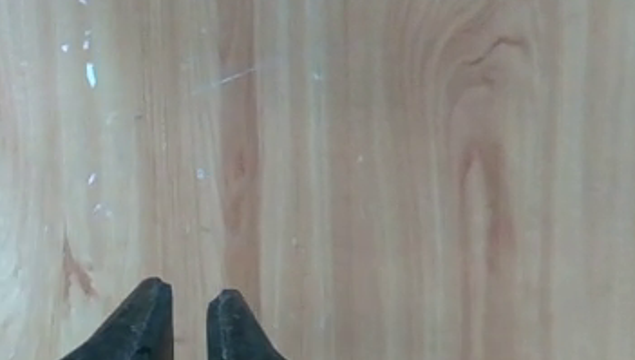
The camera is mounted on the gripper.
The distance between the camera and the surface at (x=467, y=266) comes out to thirty-one centimetres.
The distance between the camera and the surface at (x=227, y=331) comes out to eleven centimetres.
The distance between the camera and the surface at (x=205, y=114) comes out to twenty-nine centimetres.
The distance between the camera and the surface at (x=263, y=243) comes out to thirty centimetres.
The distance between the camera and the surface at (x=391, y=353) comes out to thirty-one centimetres.
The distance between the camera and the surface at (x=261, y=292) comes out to thirty centimetres.
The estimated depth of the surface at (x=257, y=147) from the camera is twenty-nine centimetres.
